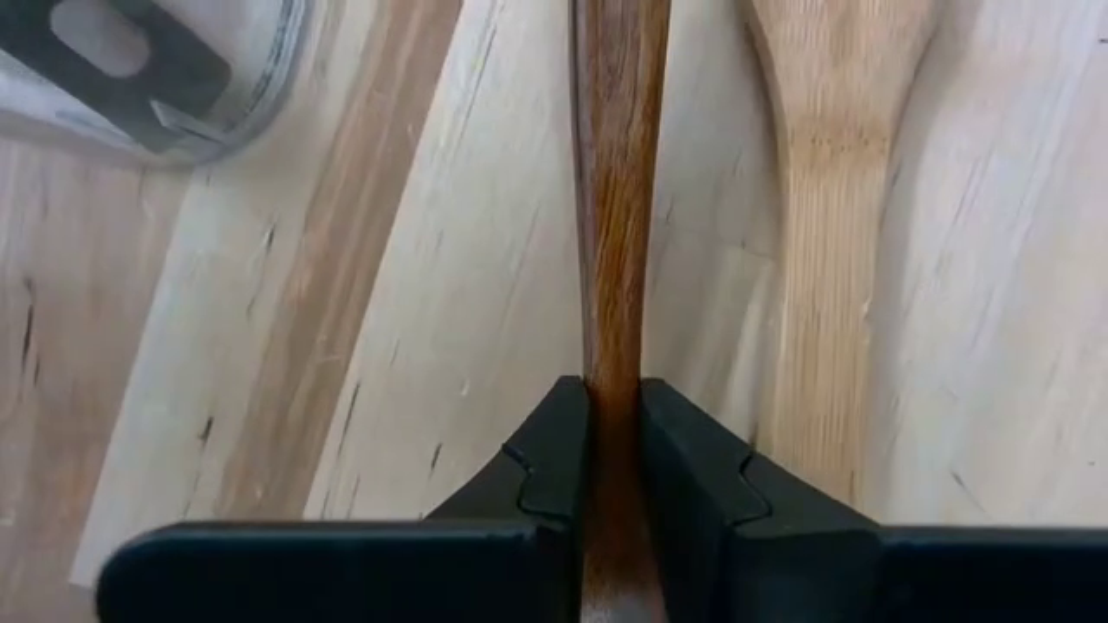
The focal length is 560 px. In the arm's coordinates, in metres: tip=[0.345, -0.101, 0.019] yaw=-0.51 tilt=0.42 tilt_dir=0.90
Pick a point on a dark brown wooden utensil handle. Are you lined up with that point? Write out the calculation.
Dark brown wooden utensil handle: at (617, 191)
Going straight down, the gripper lands at: (609, 413)
Offset right in the picture ~ 0.000 m
Offset up in the picture ~ 0.040 m
Picture right, in the arm's axes = (cos(yaw), sin(yaw)) = (cos(-0.51), sin(-0.51)) = (0.873, -0.488)
Picture up, in the arm's axes = (-sin(yaw), cos(yaw)) = (0.488, 0.873)
Move = offset right * picture right + offset up * picture up = 0.000 * (0.873, -0.488) + 0.040 * (0.488, 0.873) = (0.020, 0.035) m
Target = tip + move = (0.345, -0.101) + (0.020, 0.035) = (0.365, -0.066) m
Distance to move = sqrt(0.020**2 + 0.035**2) = 0.040 m
Lined up (within 0.02 m)? 0.040 >= 0.02, so no
